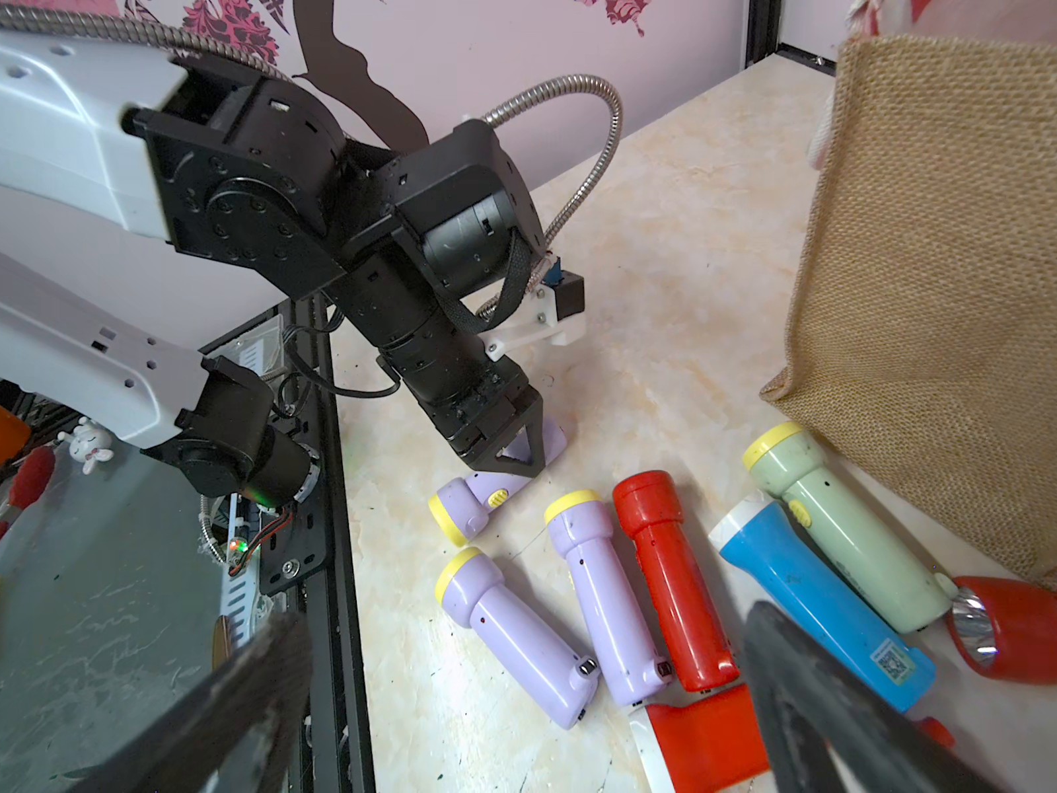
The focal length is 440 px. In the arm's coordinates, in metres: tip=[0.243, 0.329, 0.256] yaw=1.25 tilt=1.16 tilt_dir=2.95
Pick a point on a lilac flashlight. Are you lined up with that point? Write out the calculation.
Lilac flashlight: at (636, 670)
Where the gripper would land if lowered straight down: (629, 715)
Error right in the picture: about 0.007 m
Error up in the picture: about 0.020 m
Picture right, in the arm's axes = (cos(yaw), sin(yaw)) = (cos(1.25), sin(1.25)) = (0.315, 0.949)
Picture up, in the arm's axes = (-sin(yaw), cos(yaw)) = (-0.949, 0.315)
Move = error right * picture right + error up * picture up = 0.007 * (0.315, 0.949) + 0.020 * (-0.949, 0.315) = (-0.017, 0.013) m
Goal = tip + move = (0.243, 0.329) + (-0.017, 0.013) = (0.226, 0.342) m
Length of the move = sqrt((-0.017)^2 + 0.013^2) = 0.021 m
Lined up (within 0.02 m)? 0.021 >= 0.02, so no
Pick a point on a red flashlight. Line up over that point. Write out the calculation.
Red flashlight: at (645, 497)
Where the gripper would land if lowered straight down: (629, 715)
Error right in the picture: about 0.028 m
Error up in the picture: about 0.113 m
Picture right, in the arm's axes = (cos(yaw), sin(yaw)) = (cos(1.25), sin(1.25)) = (0.315, 0.949)
Picture up, in the arm's axes = (-sin(yaw), cos(yaw)) = (-0.949, 0.315)
Move = error right * picture right + error up * picture up = 0.028 * (0.315, 0.949) + 0.113 * (-0.949, 0.315) = (-0.098, 0.062) m
Goal = tip + move = (0.243, 0.329) + (-0.098, 0.062) = (0.145, 0.391) m
Length of the move = sqrt((-0.098)^2 + 0.062^2) = 0.116 m
Lined up already (within 0.02 m)? 0.116 >= 0.02, so no
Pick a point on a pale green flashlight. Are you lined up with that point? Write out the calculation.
Pale green flashlight: at (786, 460)
Where the gripper would land if lowered straight down: (629, 715)
Error right in the picture: about 0.119 m
Error up in the picture: about 0.124 m
Picture right, in the arm's axes = (cos(yaw), sin(yaw)) = (cos(1.25), sin(1.25)) = (0.315, 0.949)
Picture up, in the arm's axes = (-sin(yaw), cos(yaw)) = (-0.949, 0.315)
Move = error right * picture right + error up * picture up = 0.119 * (0.315, 0.949) + 0.124 * (-0.949, 0.315) = (-0.080, 0.152) m
Goal = tip + move = (0.243, 0.329) + (-0.080, 0.152) = (0.163, 0.481) m
Length of the move = sqrt((-0.080)^2 + 0.152^2) = 0.172 m
Lined up (within 0.02 m)? 0.172 >= 0.02, so no
